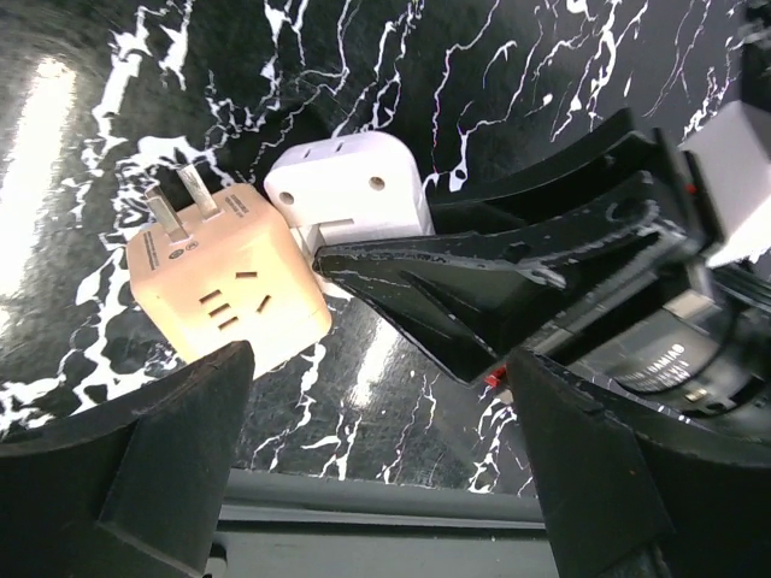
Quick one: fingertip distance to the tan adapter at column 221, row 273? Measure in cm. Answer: 6.3 cm
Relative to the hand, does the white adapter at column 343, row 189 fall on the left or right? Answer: Left
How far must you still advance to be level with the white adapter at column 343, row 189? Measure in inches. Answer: 2.0 in
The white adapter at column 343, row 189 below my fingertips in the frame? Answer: No
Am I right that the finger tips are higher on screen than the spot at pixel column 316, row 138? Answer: No
